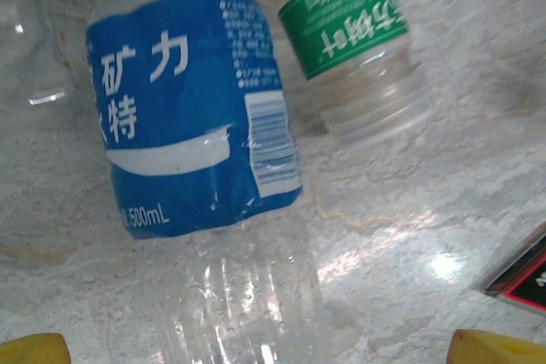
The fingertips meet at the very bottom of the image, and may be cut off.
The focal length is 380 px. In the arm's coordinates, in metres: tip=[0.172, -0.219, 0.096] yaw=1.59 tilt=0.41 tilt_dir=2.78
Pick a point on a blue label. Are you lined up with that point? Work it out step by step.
Blue label: pixel (196, 122)
Going straight down, the gripper lands at: (227, 273)
Error right in the image ≈ -0.014 m
Error up in the image ≈ 0.058 m
Image right, in the arm's axes = (cos(yaw), sin(yaw)) = (cos(1.59), sin(1.59)) = (-0.019, 1.000)
Image up, in the arm's axes = (-sin(yaw), cos(yaw)) = (-1.000, -0.019)
Move = error right × image right + error up × image up = -0.014 × (-0.019, 1.000) + 0.058 × (-1.000, -0.019) = (-0.058, -0.015) m
Target = tip + move = (0.172, -0.219) + (-0.058, -0.015) = (0.114, -0.234) m
Length of the move = √((-0.058)² + (-0.015)²) = 0.060 m
Lined up (within 0.02 m)? 0.060 ≥ 0.02, so no
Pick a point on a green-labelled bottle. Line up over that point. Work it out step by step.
Green-labelled bottle: pixel (353, 44)
Going straight down, the gripper lands at: (227, 273)
Error right in the image ≈ 0.039 m
Error up in the image ≈ 0.088 m
Image right, in the arm's axes = (cos(yaw), sin(yaw)) = (cos(1.59), sin(1.59)) = (-0.019, 1.000)
Image up, in the arm's axes = (-sin(yaw), cos(yaw)) = (-1.000, -0.019)
Move = error right × image right + error up × image up = 0.039 × (-0.019, 1.000) + 0.088 × (-1.000, -0.019) = (-0.089, 0.037) m
Target = tip + move = (0.172, -0.219) + (-0.089, 0.037) = (0.083, -0.182) m
Length of the move = √((-0.089)² + 0.037²) = 0.096 m
Lined up before moving (within 0.02 m)? 0.096 ≥ 0.02, so no
